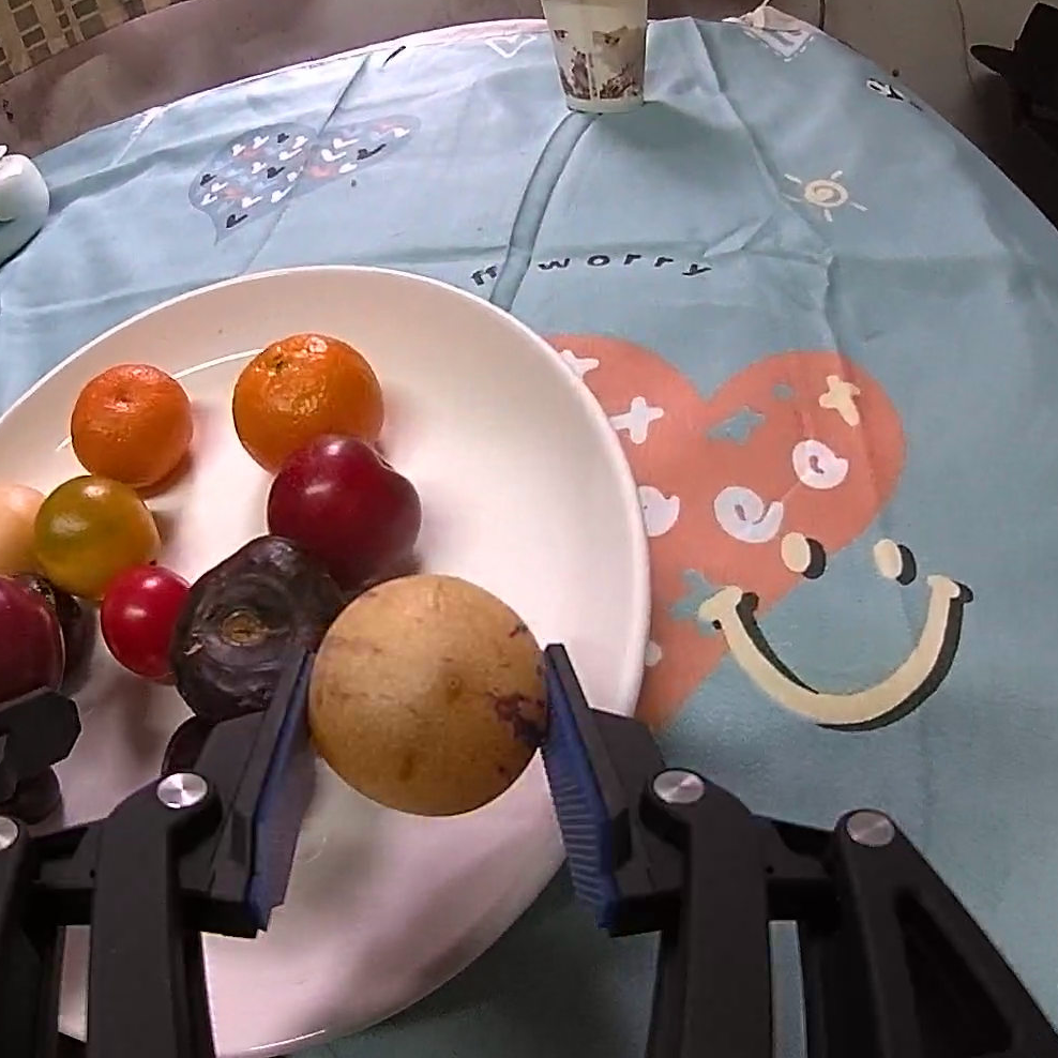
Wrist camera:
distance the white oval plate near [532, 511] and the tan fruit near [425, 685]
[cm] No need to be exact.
9 cm.
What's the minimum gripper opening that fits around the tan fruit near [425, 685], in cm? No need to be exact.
4 cm.
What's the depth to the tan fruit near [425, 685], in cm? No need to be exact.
10 cm.
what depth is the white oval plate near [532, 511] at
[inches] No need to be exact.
7 in.
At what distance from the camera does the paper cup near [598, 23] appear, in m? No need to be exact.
0.30 m.
